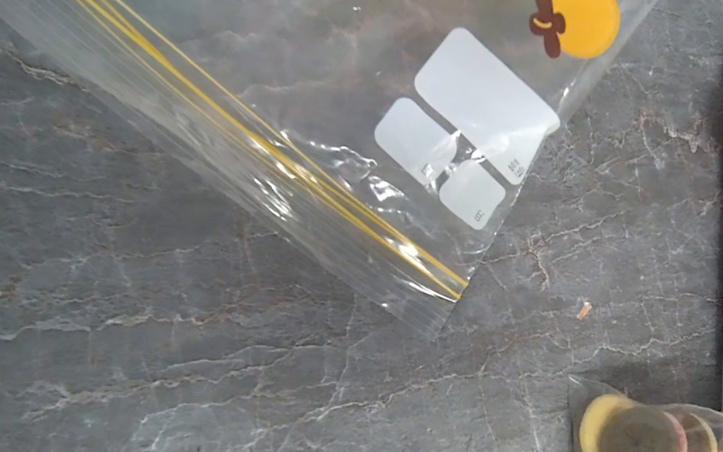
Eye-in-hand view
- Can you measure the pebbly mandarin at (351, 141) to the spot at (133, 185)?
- can't see any pebbly mandarin
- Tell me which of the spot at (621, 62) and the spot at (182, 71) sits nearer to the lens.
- the spot at (182, 71)
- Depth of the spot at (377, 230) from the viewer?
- 18.8 cm
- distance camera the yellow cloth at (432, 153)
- not in this picture
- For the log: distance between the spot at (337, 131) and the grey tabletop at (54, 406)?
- 12.1 cm
